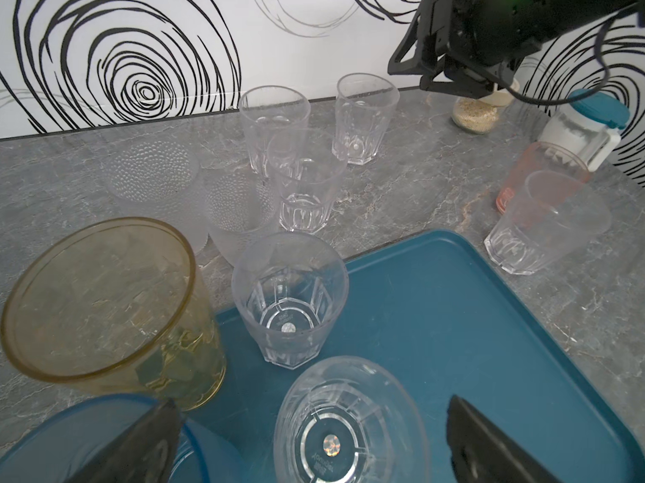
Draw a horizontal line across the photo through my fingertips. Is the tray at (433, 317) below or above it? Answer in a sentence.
In the photo, the tray at (433, 317) is above the fingertips.
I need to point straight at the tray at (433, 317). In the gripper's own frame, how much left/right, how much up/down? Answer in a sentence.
To line the gripper up with the tray at (433, 317) in its own frame, it should move 5.0in to the right and 4.2in down.
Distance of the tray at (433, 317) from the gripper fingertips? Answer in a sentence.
Distance from the claw tips to the tray at (433, 317) is estimated at 9.4in.
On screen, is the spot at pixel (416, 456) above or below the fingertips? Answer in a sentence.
In the frame, the spot at pixel (416, 456) is below the fingertips.
